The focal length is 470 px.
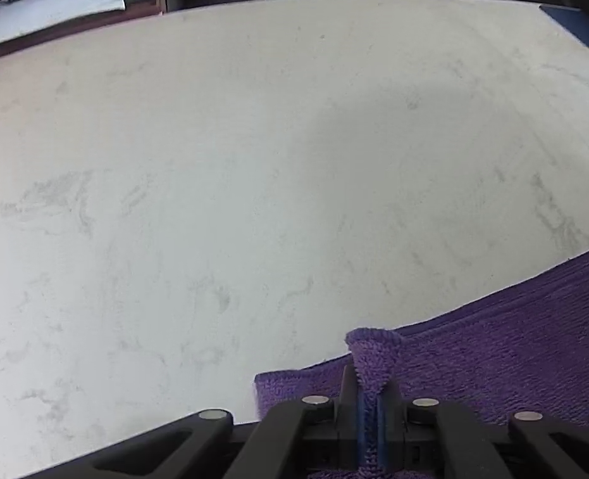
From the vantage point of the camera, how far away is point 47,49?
0.449 meters

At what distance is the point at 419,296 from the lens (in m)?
0.245

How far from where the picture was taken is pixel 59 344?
228mm

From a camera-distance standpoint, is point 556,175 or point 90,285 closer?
point 90,285

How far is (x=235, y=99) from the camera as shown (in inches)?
14.32

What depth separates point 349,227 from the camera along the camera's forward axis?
276 millimetres

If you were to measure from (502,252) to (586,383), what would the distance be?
10.0 cm

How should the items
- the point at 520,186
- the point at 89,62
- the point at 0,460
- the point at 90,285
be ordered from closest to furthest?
1. the point at 0,460
2. the point at 90,285
3. the point at 520,186
4. the point at 89,62

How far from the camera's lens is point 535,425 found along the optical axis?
0.079 meters

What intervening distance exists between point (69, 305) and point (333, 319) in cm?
14.8

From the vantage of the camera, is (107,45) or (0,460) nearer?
(0,460)

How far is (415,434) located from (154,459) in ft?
0.183

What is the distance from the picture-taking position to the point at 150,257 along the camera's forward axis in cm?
26.4

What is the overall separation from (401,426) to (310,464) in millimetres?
23

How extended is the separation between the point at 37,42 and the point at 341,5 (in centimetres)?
38.7

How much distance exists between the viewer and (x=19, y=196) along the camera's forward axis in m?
0.300

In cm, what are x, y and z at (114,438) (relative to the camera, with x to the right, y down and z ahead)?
(-8.8, 9.1, 19.7)

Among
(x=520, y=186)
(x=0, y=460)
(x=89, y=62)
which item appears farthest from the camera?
(x=89, y=62)

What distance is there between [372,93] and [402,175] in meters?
0.100

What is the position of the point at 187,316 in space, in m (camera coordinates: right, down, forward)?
(-0.056, 0.039, 0.240)

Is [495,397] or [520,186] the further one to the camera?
[520,186]

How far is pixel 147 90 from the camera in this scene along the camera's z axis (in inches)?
14.79

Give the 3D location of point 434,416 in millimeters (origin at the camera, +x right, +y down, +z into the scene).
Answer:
(30, 39, 96)
